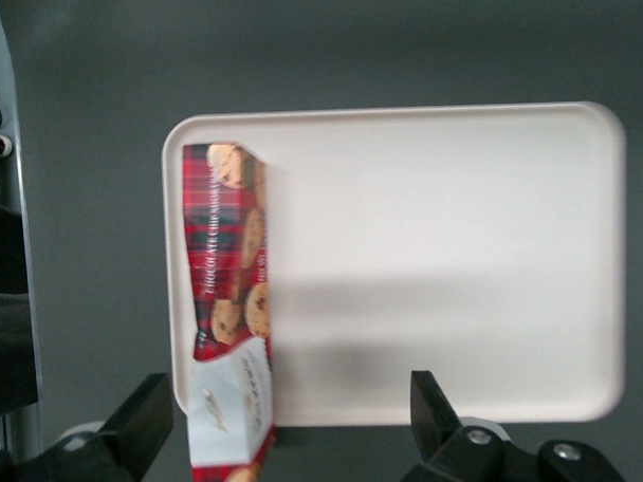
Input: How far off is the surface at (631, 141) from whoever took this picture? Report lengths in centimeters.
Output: 28.6 centimeters
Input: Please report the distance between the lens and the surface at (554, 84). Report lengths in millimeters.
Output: 287 millimeters
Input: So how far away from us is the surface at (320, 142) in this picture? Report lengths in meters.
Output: 0.296 meters
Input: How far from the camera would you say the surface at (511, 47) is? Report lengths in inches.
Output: 11.4 inches
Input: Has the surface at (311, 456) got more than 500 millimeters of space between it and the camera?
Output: no
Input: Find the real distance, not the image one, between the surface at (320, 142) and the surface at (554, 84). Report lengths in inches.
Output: 6.6 inches
